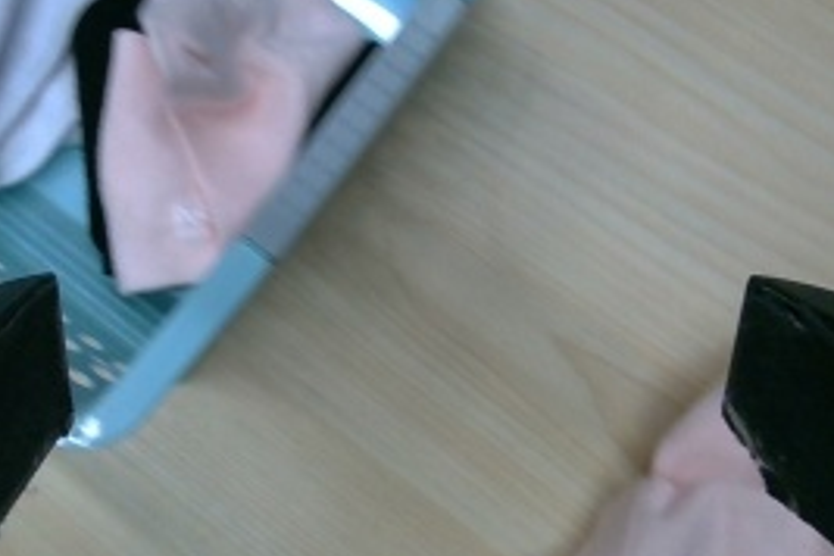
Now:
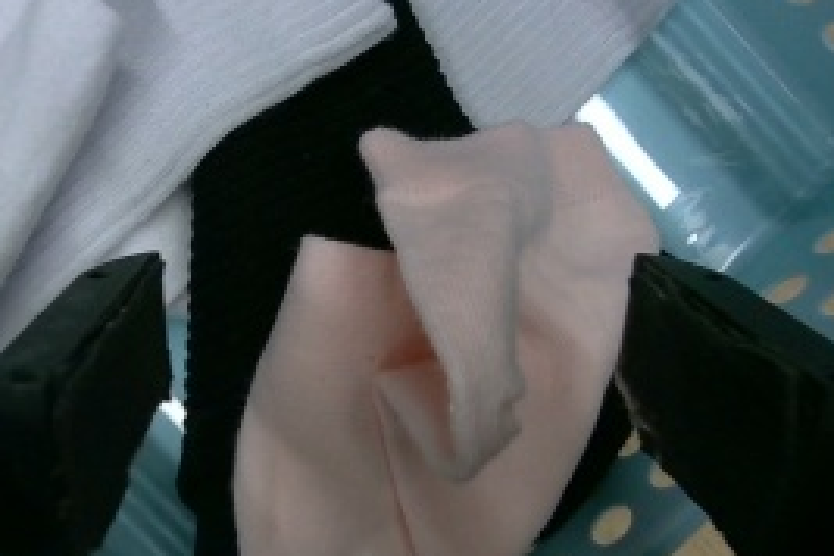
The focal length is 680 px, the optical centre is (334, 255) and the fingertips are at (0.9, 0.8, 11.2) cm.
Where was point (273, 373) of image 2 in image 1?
[109, 110]
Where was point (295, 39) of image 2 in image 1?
out of view
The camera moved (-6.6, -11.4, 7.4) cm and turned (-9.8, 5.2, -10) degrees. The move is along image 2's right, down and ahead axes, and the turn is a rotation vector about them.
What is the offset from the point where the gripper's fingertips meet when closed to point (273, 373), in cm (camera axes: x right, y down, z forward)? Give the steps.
Match in image 1: (109, 110)
Lens distortion: small
Without the rotation = (109, 110) rotated by (9.8, -5.2, 10) degrees = (65, -72)
Parallax in y = -72 - 373 = -445 px
Pixels from centre = -72 - 255 = -327 px
Depth = (focal length * move down - pixels from centre * move ahead) / parallax = (680 * (-11.4) - (-327) * 7.4) / (-445) = (-7752 - (-2419.8)) / (-445) = -5332.2 / (-445) = 12.0 cm
Right of the camera = (x - centre x) * depth / focal length = (273 - 334) * 12.0 / 680 = -1.1 cm
Down from the camera = (y - centre y) * depth / focal length = (373 - 255) * 12.0 / 680 = 2.1 cm
From the fingertips = (right, down, depth) - fingertips = (-1.1, 2.1, 12.0) - (0.9, 0.8, 11.2) = (-2.0, 1.3, 0.8) cm
Would closing now pinch that exact spot? maybe
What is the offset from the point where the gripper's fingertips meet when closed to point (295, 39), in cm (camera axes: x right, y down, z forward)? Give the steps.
Match in image 1: out of view, so can't triangulate
Depth: about 13.2 cm
Right of the camera = (x - centre x) * depth / focal length = (295 - 334) * 13.2 / 680 = -0.8 cm
Down from the camera = (y - centre y) * depth / focal length = (39 - 255) * 13.2 / 680 = -4.2 cm
From the fingertips = (right, down, depth) - fingertips = (-0.8, -4.2, 13.2) - (0.9, 0.8, 11.2) = (-1.7, -5.0, 2.0) cm
Would closing now pinch that exact spot? no
